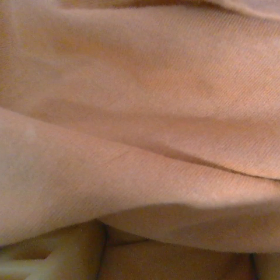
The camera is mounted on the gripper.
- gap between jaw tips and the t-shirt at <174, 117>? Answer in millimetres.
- Around 47mm
